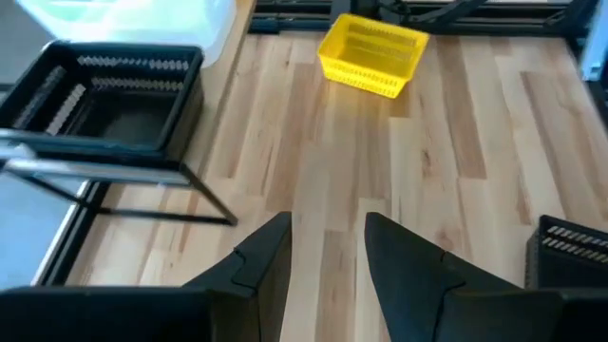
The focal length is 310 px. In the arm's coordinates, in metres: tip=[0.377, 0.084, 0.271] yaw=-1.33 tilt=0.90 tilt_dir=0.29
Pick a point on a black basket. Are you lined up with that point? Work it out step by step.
Black basket: pixel (566, 253)
Where the gripper would land if it went straight down: (332, 319)
Error right in the picture ~ 0.286 m
Error up in the picture ~ 0.069 m
Picture right, in the arm's axes = (cos(yaw), sin(yaw)) = (cos(-1.33), sin(-1.33)) = (0.238, -0.971)
Picture up, in the arm's axes = (-sin(yaw), cos(yaw)) = (0.971, 0.238)
Move = error right * picture right + error up * picture up = 0.286 * (0.238, -0.971) + 0.069 * (0.971, 0.238) = (0.135, -0.261) m
New position = tip + move = (0.377, 0.084) + (0.135, -0.261) = (0.512, -0.177) m
Length of the move = sqrt(0.135**2 + (-0.261)**2) = 0.294 m
Lined up (within 0.02 m)? 0.294 >= 0.02, so no
